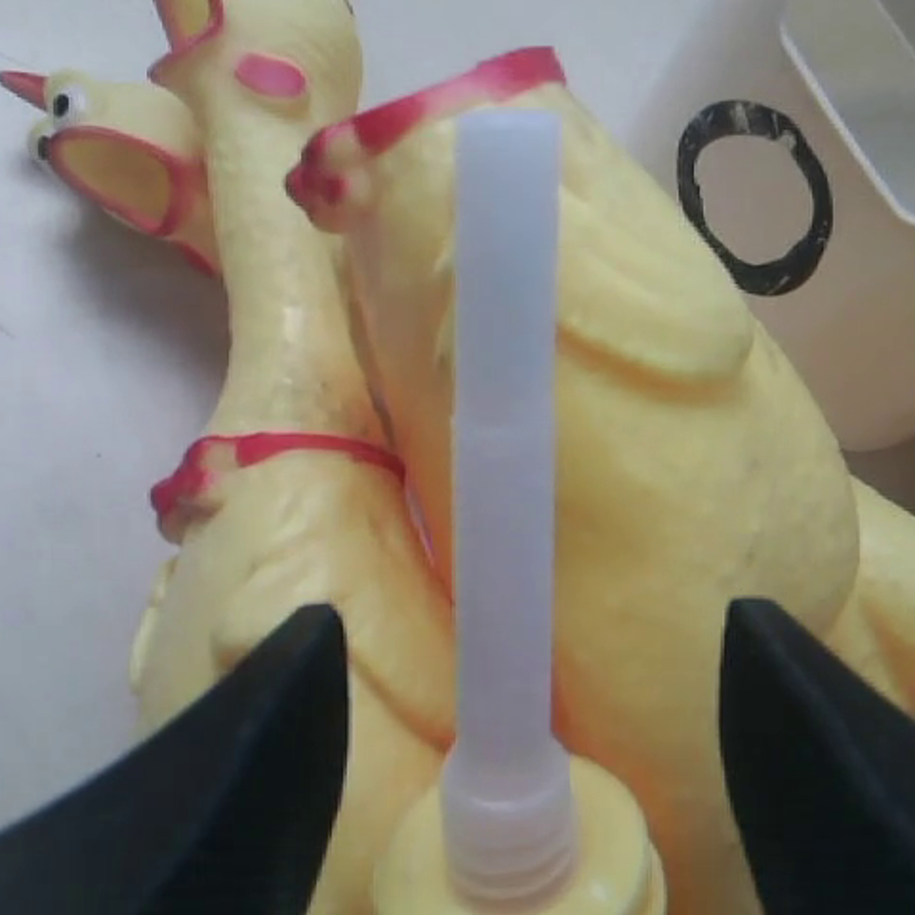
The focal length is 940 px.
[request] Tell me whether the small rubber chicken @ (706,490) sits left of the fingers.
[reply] No.
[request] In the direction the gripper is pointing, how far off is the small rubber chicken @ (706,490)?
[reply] It's 1.1 inches.
